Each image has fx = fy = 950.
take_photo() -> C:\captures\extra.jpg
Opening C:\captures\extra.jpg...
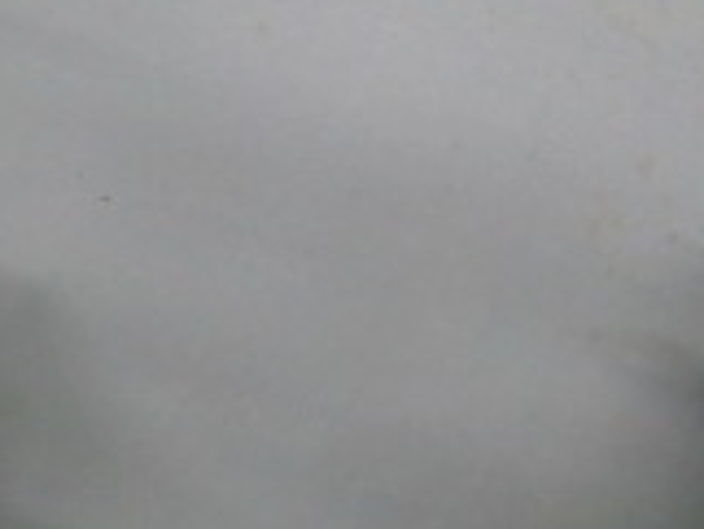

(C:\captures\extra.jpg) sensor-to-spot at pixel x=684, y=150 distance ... 0.119 meters
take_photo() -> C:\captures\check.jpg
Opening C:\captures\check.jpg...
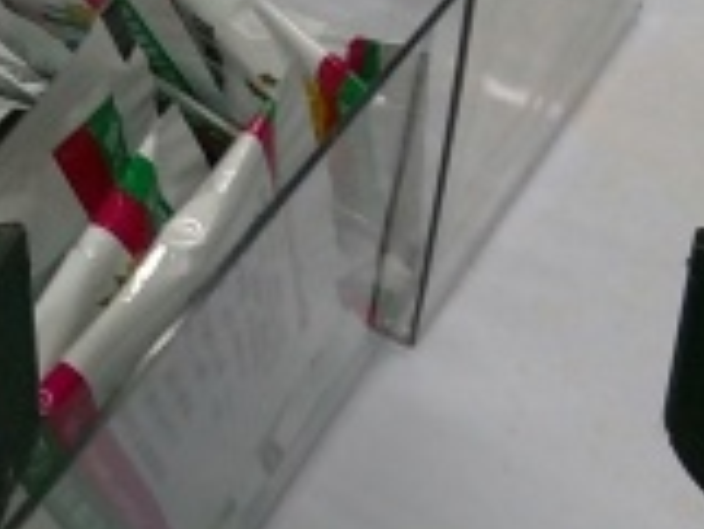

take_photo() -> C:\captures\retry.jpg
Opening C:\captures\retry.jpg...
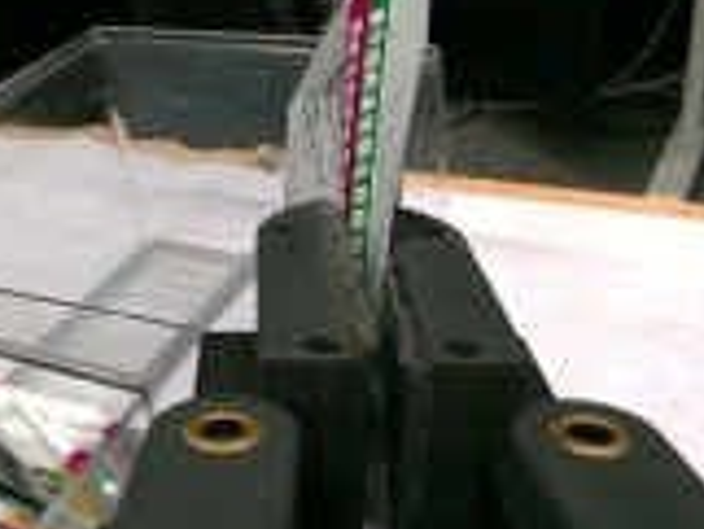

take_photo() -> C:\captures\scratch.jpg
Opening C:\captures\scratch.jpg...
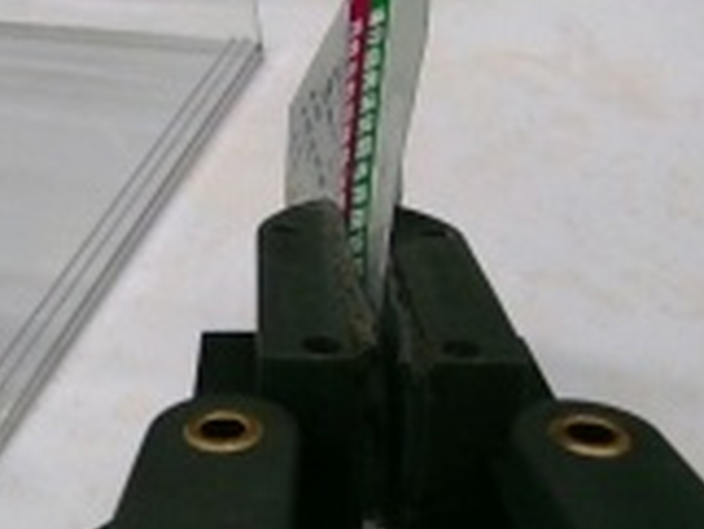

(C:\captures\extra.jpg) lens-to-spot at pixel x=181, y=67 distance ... 0.118 meters
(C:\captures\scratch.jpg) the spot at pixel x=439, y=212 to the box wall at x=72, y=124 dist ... 0.103 meters
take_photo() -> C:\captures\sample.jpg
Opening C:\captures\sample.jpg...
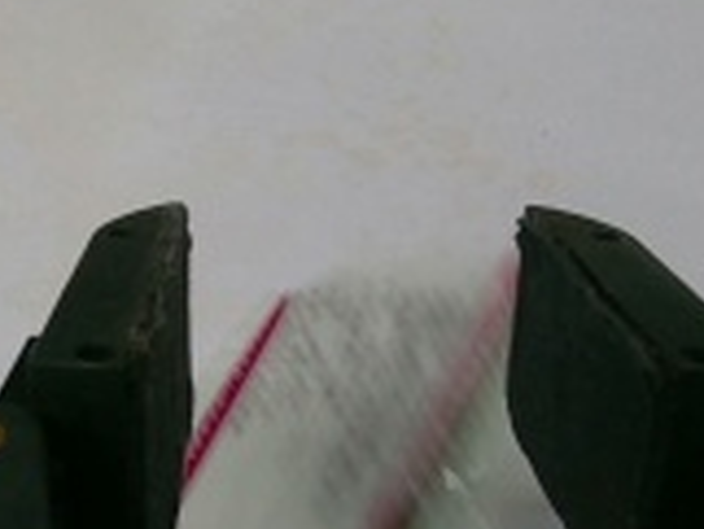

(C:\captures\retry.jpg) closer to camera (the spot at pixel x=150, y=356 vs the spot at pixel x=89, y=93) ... the spot at pixel x=150, y=356
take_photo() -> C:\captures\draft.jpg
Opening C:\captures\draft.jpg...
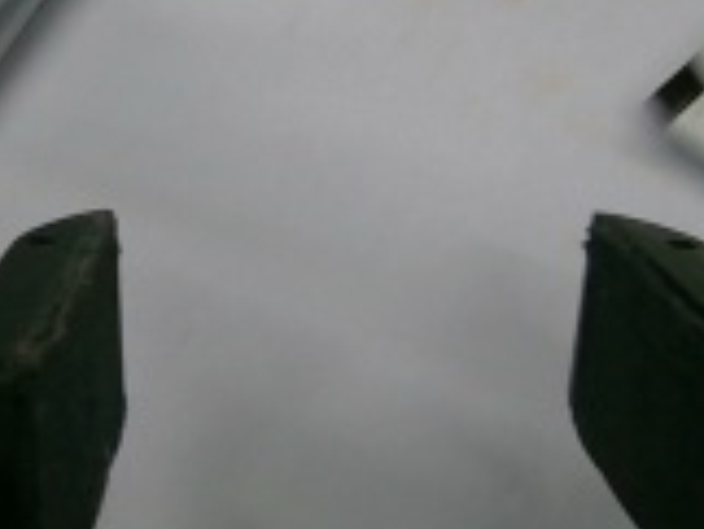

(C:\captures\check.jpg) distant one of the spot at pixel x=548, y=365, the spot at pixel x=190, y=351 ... the spot at pixel x=548, y=365
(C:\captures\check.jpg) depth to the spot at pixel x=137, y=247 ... 0.141 meters
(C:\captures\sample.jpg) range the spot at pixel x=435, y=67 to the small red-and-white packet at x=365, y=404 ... 0.099 meters
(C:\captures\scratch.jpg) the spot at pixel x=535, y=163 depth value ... 0.279 meters
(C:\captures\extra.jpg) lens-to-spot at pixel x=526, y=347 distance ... 0.106 meters
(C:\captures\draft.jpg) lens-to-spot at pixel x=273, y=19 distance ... 0.161 meters
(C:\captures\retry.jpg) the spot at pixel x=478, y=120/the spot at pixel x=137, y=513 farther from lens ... the spot at pixel x=478, y=120
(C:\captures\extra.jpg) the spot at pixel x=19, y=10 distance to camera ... 0.120 meters
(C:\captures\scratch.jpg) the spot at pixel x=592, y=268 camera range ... 0.248 meters
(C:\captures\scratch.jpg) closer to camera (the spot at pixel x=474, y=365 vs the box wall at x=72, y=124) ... the spot at pixel x=474, y=365
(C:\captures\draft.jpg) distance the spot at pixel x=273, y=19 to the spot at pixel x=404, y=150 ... 0.036 meters
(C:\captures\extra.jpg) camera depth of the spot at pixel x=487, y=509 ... 0.098 meters
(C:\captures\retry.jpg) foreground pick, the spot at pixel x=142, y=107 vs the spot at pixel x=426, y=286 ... the spot at pixel x=426, y=286
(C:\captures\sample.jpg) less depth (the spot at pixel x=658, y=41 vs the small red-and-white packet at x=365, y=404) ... the small red-and-white packet at x=365, y=404
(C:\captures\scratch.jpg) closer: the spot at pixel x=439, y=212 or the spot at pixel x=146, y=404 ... the spot at pixel x=146, y=404
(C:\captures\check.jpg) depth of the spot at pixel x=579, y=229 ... 0.284 meters
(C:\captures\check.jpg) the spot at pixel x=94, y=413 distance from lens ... 0.118 meters
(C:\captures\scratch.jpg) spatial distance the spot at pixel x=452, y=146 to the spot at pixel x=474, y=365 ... 0.215 meters
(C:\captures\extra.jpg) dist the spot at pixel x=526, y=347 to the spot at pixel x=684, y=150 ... 0.034 meters
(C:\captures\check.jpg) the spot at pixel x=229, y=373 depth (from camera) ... 0.151 meters
